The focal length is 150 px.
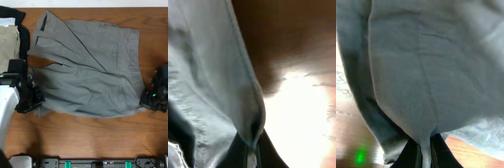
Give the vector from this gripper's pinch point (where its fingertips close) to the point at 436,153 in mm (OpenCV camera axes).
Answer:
(4, -5, -32)

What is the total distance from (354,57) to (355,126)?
0.309 feet

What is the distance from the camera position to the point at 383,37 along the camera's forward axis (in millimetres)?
148

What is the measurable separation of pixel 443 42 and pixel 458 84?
0.169ft

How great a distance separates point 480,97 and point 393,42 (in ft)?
0.405

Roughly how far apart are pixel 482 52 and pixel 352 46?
5.48 inches

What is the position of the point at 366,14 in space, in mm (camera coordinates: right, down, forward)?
(-48, -63, 138)

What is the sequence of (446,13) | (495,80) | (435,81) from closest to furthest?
(446,13) → (435,81) → (495,80)

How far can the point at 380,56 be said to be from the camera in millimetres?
151

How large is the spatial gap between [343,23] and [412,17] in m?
0.062

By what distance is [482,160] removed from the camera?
272mm

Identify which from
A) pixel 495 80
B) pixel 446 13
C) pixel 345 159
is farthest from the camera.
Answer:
pixel 345 159

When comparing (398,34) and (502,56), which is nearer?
(398,34)

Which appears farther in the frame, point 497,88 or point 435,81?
point 497,88

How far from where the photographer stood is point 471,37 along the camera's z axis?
0.161 metres

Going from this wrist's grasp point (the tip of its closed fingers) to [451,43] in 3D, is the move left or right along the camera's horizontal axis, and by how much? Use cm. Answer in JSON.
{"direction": "right", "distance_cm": 3.0}

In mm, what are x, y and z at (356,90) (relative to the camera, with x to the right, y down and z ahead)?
(-66, 7, 161)

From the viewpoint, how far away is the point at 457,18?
14.8cm

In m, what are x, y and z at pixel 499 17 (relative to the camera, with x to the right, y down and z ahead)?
(0.082, -0.069, 0.152)

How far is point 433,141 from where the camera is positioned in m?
0.075

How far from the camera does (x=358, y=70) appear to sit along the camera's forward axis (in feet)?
0.514

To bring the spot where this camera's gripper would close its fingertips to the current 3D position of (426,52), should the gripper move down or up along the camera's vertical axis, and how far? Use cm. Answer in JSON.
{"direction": "up", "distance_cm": 6.8}

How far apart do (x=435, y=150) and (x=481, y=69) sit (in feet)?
0.459

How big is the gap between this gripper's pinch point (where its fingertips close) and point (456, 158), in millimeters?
198

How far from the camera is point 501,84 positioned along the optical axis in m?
0.193

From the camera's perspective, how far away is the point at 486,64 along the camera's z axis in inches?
7.04

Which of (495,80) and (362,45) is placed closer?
(362,45)
